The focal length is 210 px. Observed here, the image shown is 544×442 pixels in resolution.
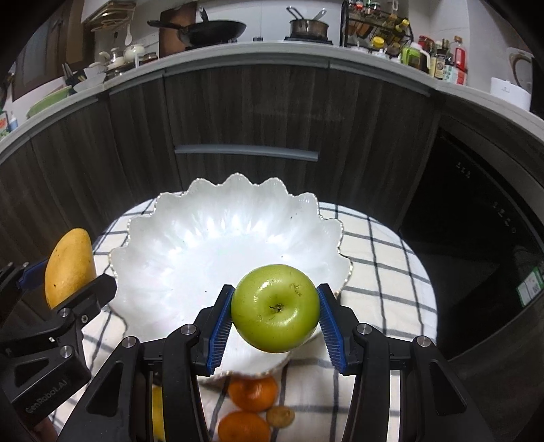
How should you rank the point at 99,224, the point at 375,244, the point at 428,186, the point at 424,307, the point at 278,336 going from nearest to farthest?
the point at 278,336, the point at 424,307, the point at 375,244, the point at 428,186, the point at 99,224

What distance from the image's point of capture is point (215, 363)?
0.064m

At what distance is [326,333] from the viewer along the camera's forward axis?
0.278 feet

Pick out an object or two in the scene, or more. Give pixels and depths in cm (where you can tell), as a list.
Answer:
- checked cloth (381, 269): 28.2 cm
- green apple (275, 308): 9.3 cm
- small brown fruit (281, 415)

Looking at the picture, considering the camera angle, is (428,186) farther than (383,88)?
Yes

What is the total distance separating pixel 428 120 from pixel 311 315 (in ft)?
2.567

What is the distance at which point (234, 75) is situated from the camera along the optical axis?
53.7cm

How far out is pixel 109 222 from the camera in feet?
2.772

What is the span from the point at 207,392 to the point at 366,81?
0.797 metres

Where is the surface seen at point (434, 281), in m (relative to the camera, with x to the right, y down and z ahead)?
(0.492, 0.146, 0.501)

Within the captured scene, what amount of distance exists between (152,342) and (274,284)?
0.062 m

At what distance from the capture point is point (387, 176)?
2.269ft

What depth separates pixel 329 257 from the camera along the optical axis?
23.6 cm

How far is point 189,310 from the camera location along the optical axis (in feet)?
0.736

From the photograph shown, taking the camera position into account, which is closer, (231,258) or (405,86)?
(231,258)

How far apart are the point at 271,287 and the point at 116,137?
112.9cm

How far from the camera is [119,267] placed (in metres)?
0.202

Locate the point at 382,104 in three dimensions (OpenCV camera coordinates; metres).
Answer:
(0.345, -0.420, 0.516)
